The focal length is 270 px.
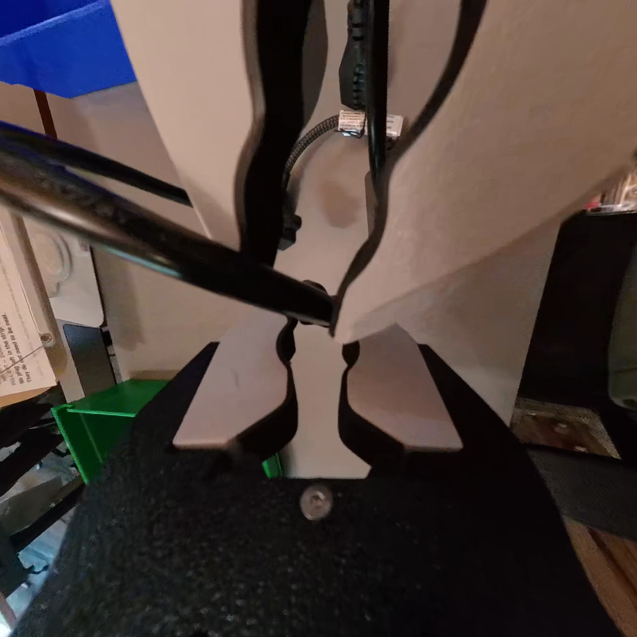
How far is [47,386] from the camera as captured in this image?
330 millimetres

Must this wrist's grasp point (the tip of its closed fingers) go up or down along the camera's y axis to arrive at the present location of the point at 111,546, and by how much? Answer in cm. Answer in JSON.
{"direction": "down", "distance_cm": 5.0}

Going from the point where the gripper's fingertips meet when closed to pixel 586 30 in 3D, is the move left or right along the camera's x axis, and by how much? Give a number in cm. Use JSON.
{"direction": "right", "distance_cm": 2.7}

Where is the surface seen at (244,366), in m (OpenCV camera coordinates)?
(-0.023, 0.015, 0.083)

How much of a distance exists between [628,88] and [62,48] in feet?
1.272

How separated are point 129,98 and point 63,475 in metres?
3.024

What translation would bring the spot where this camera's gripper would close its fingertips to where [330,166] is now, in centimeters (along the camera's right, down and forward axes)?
(1.2, -14.1, 12.4)

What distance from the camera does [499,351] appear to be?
0.271 metres

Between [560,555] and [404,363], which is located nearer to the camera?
[560,555]

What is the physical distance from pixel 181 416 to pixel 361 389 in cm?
4.8

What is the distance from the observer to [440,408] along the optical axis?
71 millimetres

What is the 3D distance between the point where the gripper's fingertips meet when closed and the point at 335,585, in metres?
0.115

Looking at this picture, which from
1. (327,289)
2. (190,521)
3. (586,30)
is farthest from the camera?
(327,289)

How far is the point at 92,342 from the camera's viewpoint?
46.2cm

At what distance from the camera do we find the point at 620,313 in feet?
0.812

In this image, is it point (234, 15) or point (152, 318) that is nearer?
point (234, 15)

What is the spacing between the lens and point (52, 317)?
0.335m

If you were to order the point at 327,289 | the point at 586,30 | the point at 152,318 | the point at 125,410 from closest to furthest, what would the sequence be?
the point at 586,30 → the point at 327,289 → the point at 125,410 → the point at 152,318

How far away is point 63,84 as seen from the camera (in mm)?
297

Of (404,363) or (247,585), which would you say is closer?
(247,585)

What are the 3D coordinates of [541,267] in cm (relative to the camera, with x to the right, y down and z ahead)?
(19.9, -4.6, 23.9)

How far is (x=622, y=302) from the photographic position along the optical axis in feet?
0.803

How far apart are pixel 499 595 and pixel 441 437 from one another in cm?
2.8

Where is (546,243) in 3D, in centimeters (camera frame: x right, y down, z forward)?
(19.8, -6.5, 23.3)

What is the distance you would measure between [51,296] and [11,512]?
235.0cm

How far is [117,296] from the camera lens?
41.2 centimetres

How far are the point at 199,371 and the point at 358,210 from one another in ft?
0.791
